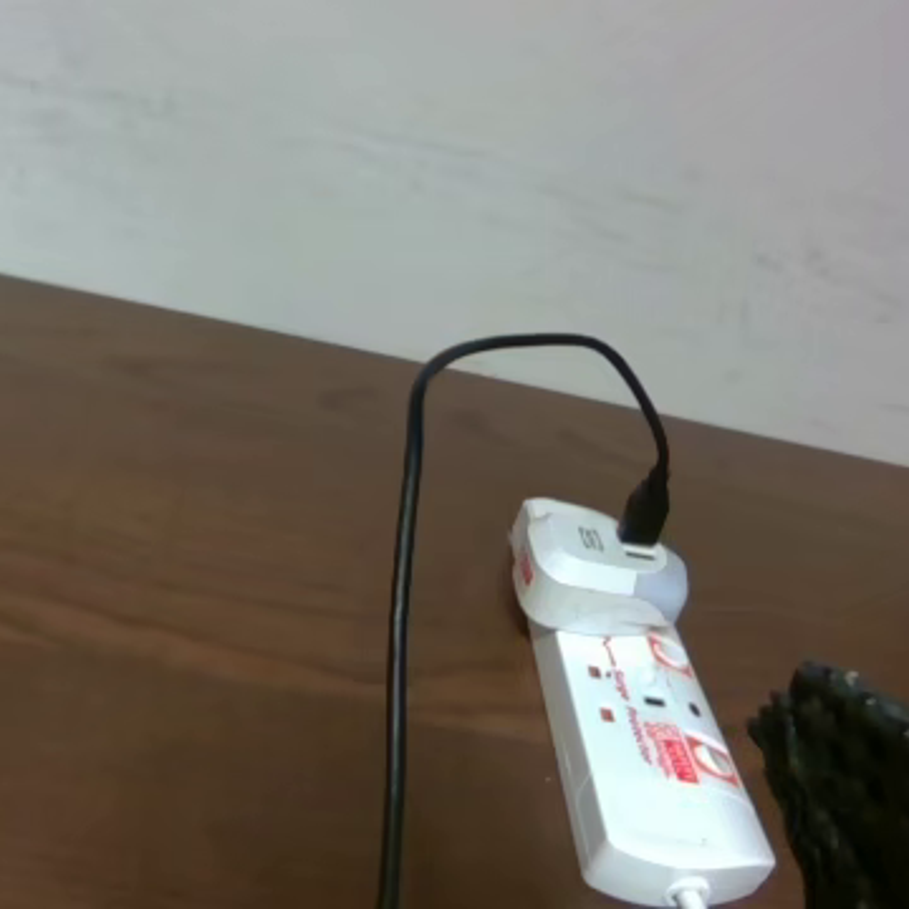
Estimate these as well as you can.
Input: Give me the side offset to the white adapter at (675, 849), measured from the fingertips.
a. left: 10.7 centimeters b. right: 10.7 centimeters
Output: b. right: 10.7 centimeters
Input: Would the hand remain short of the white adapter at (675, 849) following a 20 centimeters forward move along its axis?
a. No b. Yes
Output: a. No
